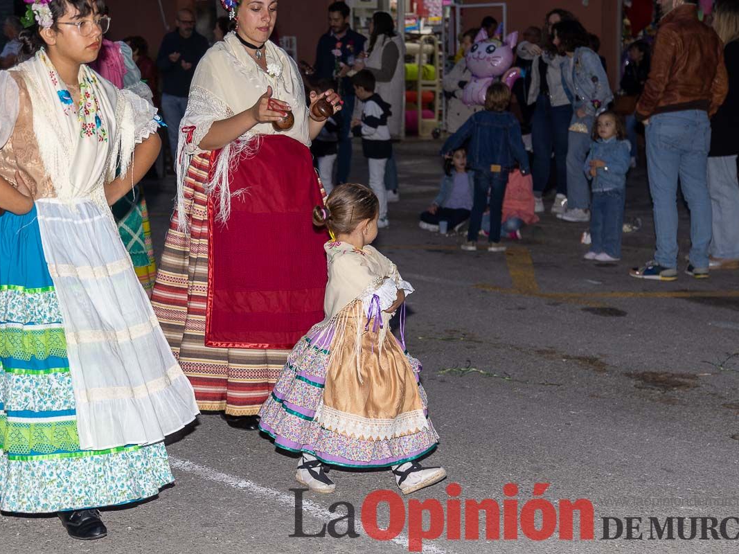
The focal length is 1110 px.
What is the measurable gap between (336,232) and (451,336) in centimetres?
270

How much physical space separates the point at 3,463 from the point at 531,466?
2.25 m

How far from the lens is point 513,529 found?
4289 millimetres

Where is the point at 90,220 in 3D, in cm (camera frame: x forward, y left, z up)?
(413, 105, 21)

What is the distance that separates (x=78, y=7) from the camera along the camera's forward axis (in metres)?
3.99

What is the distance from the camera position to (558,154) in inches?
478

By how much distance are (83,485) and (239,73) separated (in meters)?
2.08

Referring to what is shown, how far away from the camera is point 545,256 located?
1007 centimetres

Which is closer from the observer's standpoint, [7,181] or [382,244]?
[7,181]

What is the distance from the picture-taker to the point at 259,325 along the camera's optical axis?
5.19 metres

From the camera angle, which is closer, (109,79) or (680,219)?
(109,79)

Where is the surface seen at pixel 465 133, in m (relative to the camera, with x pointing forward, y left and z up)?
(10.01, -0.86, 1.30)

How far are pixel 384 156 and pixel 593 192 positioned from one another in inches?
99.3

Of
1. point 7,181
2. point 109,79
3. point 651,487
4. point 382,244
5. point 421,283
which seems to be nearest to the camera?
point 7,181

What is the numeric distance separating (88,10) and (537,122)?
8.84 meters

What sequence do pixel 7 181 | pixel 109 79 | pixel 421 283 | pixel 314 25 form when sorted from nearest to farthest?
pixel 7 181, pixel 109 79, pixel 421 283, pixel 314 25

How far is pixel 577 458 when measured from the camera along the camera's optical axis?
504cm

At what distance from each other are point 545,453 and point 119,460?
2016 mm

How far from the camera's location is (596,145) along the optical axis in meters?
9.66

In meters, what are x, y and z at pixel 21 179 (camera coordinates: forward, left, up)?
(4.02, 1.27, 0.36)

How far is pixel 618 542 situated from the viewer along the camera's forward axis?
13.6 feet

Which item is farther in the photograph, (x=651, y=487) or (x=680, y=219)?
(x=680, y=219)

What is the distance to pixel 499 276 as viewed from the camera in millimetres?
9140
